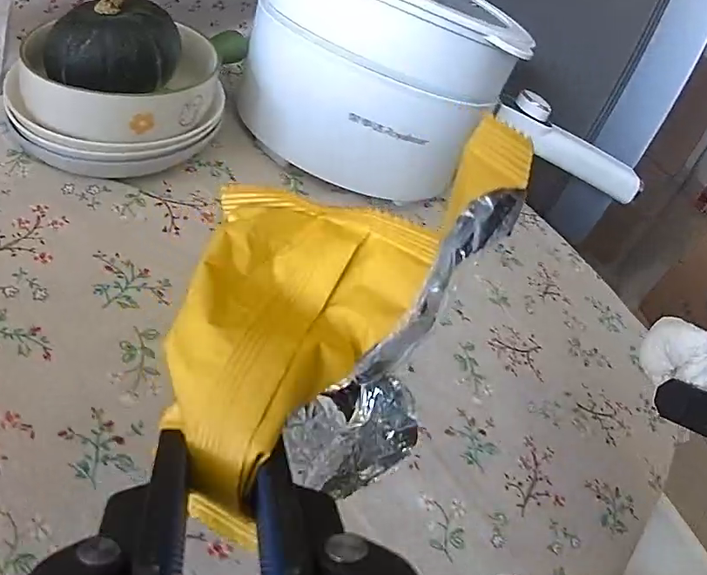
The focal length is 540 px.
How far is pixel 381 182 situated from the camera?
1.391 ft

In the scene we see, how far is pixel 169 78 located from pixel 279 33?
9.3 cm

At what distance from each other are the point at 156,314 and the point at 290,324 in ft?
0.637

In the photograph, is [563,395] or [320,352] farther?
[563,395]

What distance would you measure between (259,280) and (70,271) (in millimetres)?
208

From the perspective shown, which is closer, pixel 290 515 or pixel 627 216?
pixel 290 515

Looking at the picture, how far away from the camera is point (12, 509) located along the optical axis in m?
0.181

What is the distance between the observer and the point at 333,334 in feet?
0.396

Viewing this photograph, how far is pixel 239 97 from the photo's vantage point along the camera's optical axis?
43.8 cm

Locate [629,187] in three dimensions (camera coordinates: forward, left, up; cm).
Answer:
(51.9, -30.4, 10.7)

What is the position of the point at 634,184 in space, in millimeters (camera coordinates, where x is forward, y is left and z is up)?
(518, -311, 111)

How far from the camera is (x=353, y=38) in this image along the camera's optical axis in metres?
0.347

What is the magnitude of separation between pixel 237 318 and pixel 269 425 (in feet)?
0.088

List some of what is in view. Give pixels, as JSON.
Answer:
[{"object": "tissue", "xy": [683, 354]}]

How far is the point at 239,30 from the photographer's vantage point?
0.552m

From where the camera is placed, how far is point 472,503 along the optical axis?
0.283 m

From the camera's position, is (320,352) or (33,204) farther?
(33,204)

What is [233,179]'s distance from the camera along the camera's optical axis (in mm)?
399
